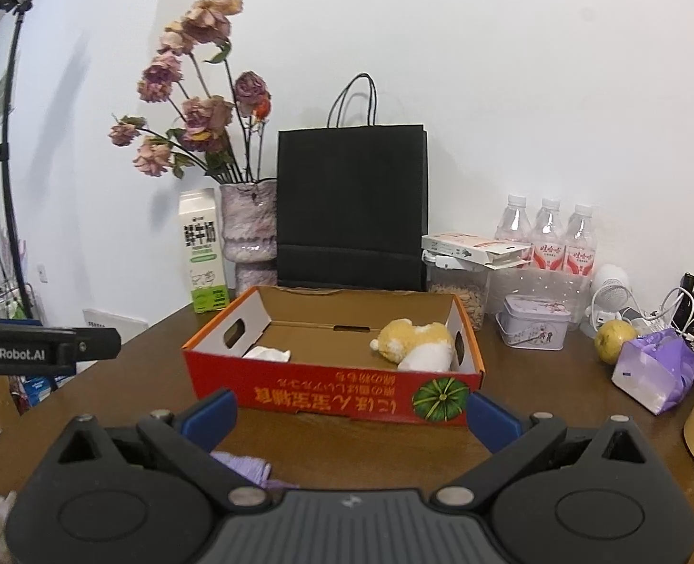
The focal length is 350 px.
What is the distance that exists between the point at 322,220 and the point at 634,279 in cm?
60.0

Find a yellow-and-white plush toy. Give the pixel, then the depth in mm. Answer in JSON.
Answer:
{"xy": [417, 344], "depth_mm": 423}

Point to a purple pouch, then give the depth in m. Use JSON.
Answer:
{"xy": [655, 370], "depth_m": 0.312}

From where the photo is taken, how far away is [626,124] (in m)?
0.444

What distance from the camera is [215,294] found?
64.7 cm

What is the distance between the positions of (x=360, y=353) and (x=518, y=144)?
444 mm

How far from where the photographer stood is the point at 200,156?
2.005ft

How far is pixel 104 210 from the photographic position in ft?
2.959

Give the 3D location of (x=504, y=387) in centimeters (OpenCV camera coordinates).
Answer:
(20.0, 13.1, 40.3)

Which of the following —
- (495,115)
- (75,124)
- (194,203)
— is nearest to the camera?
(495,115)

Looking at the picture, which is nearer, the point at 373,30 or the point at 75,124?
the point at 373,30

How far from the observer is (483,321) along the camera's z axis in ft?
1.930

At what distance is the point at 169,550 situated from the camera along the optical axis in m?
0.036

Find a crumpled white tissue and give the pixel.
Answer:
[269, 354]

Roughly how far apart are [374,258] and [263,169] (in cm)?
32.2

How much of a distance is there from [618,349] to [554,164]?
1.080ft

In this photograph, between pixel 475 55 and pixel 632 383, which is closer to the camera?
pixel 632 383

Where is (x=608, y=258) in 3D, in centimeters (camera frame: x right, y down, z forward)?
(48.5, -5.3, 52.8)

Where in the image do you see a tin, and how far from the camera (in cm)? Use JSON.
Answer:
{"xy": [536, 323], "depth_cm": 47.7}

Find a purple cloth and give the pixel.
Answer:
[243,466]

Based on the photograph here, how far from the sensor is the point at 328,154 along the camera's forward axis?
541mm

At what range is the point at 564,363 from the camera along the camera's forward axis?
1.460 ft

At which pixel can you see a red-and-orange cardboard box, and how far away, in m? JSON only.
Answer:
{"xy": [333, 397], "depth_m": 0.349}
